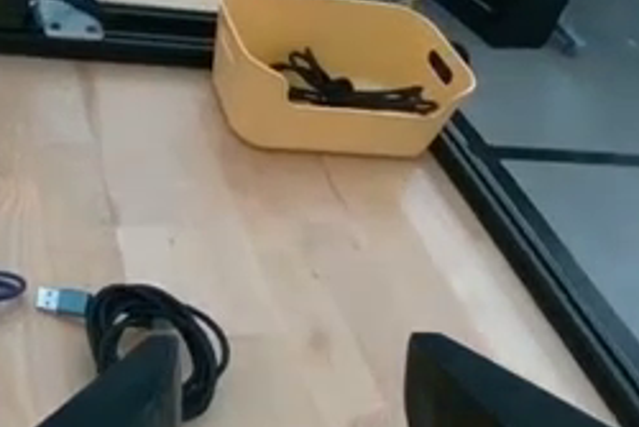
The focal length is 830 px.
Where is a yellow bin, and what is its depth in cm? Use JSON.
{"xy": [379, 44], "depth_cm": 73.9}
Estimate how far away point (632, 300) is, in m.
2.019
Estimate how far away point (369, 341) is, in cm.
52.5
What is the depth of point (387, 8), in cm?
72.6
